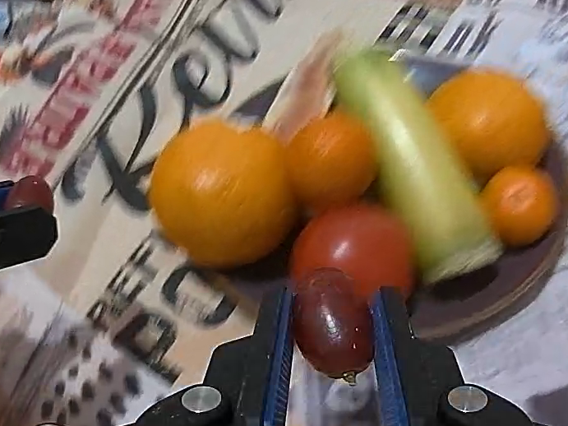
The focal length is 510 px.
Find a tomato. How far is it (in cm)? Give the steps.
Position in the image: (362, 242)
Edges: (302, 231), (413, 265)
Size in the image = √((413 - 302)² + (265 - 231)²) = 116 px
True size ≈ 4.4 cm
Depth = focal length · true size / size in the image = 510 · 4.4 / 116 = 19.3 cm
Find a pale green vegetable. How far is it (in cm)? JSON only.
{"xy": [425, 182], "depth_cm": 20.0}
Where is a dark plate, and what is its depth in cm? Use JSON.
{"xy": [457, 308], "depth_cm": 19.4}
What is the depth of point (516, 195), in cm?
20.5
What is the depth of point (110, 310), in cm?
23.0
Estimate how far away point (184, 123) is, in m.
0.315
